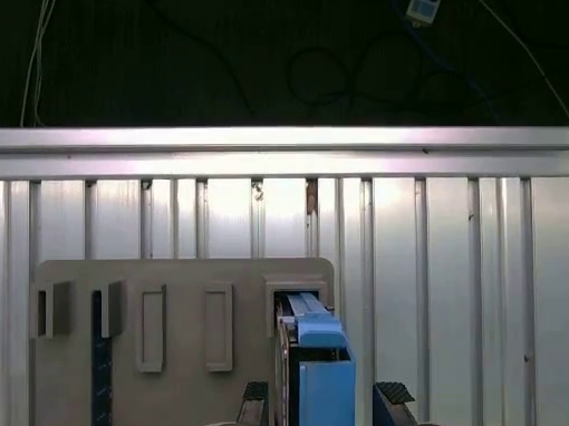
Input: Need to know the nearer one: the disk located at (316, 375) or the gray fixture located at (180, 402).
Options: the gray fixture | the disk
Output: the disk
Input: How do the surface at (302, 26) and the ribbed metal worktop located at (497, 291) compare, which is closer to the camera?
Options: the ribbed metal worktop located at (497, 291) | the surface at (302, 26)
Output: the ribbed metal worktop located at (497, 291)
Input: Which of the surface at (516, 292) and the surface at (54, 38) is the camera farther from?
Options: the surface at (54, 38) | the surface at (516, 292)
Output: the surface at (54, 38)
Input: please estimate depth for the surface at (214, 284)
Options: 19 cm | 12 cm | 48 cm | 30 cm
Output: 30 cm
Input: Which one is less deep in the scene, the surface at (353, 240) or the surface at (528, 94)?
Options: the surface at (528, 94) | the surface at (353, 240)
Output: the surface at (353, 240)
